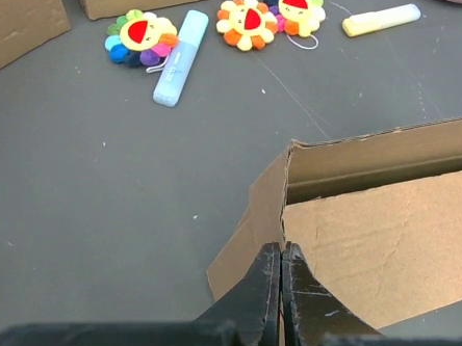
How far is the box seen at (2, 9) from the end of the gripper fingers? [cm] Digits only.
34.9
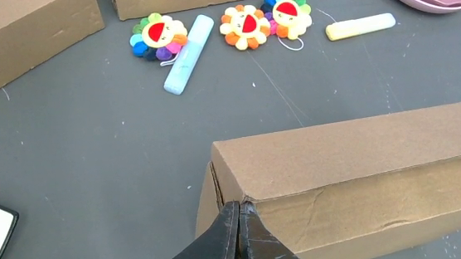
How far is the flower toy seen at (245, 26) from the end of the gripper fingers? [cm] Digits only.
34.2
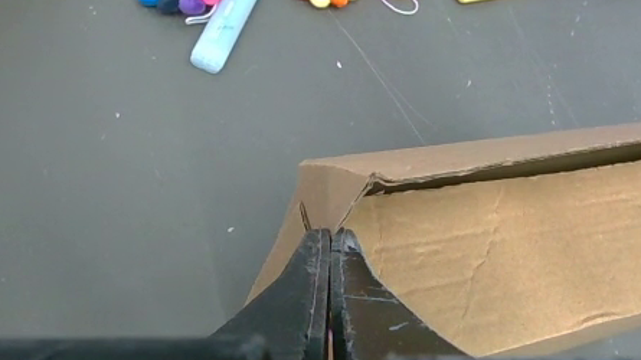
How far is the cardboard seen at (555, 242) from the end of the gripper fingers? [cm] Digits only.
9.8
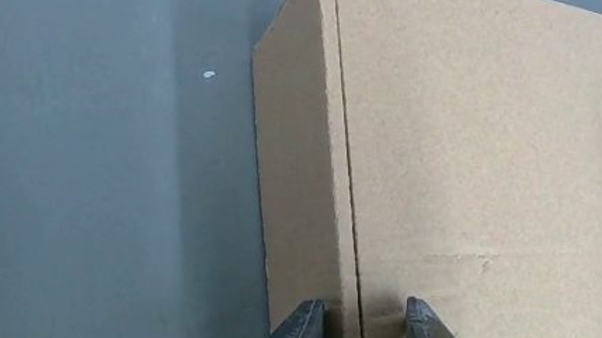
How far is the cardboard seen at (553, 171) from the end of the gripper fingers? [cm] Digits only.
8.5
